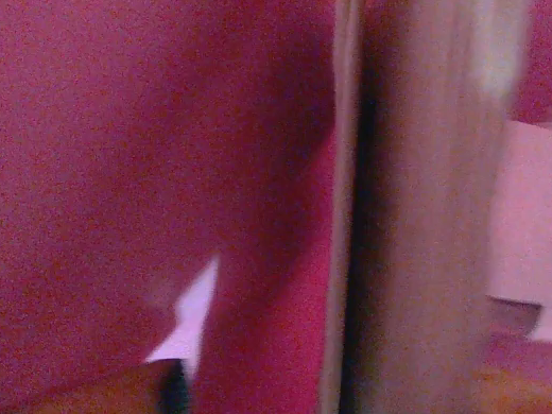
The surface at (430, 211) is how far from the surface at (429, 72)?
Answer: 2 centimetres
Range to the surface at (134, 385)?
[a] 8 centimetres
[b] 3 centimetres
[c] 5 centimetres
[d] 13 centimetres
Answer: [a]
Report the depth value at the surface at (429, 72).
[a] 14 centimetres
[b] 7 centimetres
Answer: [b]
